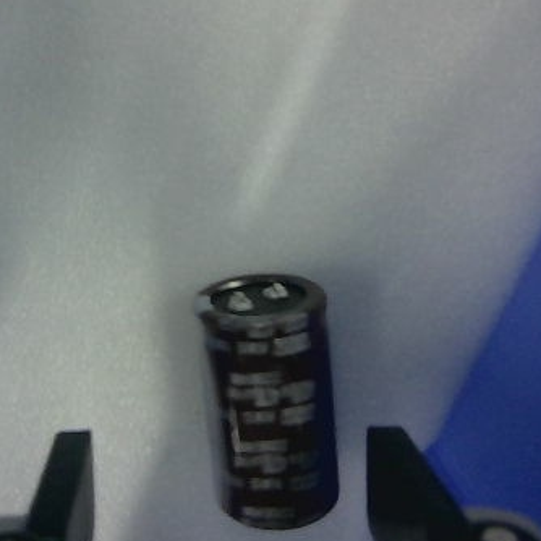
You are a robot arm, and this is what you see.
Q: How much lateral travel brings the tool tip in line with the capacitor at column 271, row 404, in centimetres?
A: 1.5 cm right.
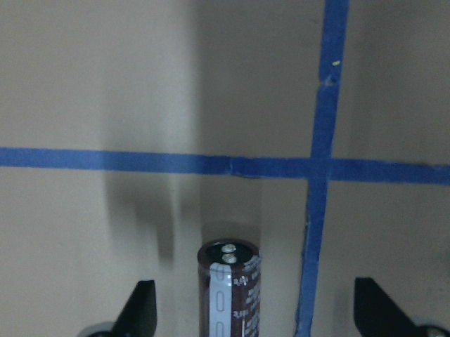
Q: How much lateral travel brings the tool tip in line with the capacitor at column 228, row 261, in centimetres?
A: 1.2 cm left.
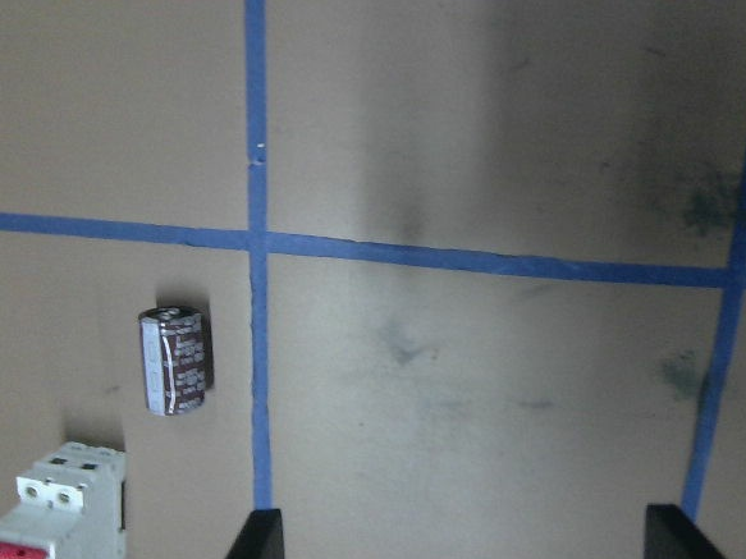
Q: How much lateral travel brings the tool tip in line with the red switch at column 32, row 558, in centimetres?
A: 19.8 cm left.
